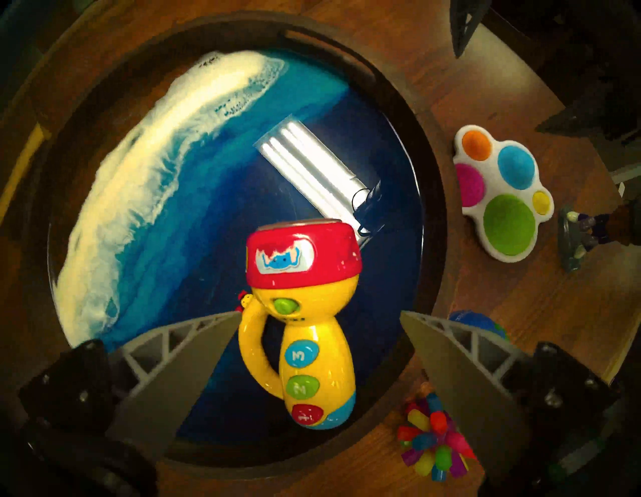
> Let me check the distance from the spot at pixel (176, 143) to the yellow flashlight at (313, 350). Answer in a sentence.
The distance of the spot at pixel (176, 143) from the yellow flashlight at (313, 350) is about 22.4 centimetres.
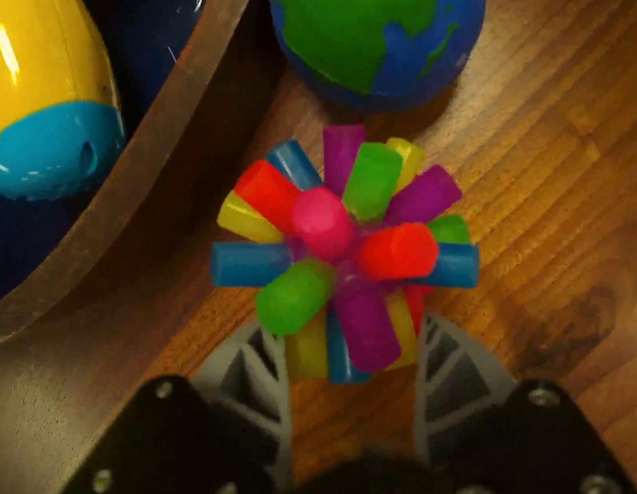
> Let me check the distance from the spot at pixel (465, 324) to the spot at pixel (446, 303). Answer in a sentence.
The distance of the spot at pixel (465, 324) from the spot at pixel (446, 303) is about 1.1 centimetres.
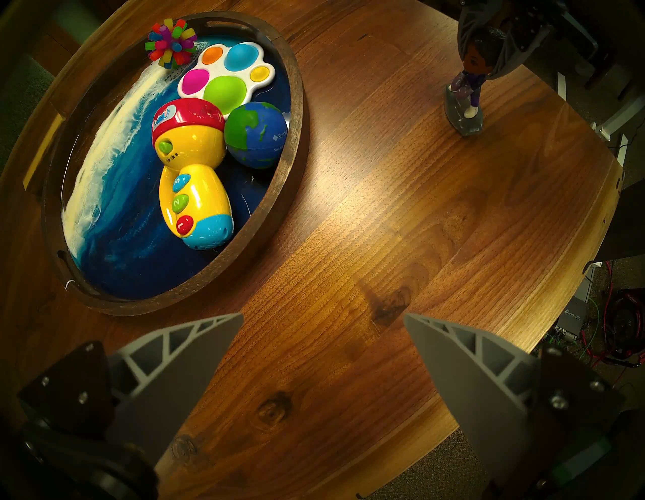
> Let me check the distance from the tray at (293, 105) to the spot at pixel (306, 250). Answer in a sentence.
The distance of the tray at (293, 105) from the spot at pixel (306, 250) is about 15.1 centimetres.
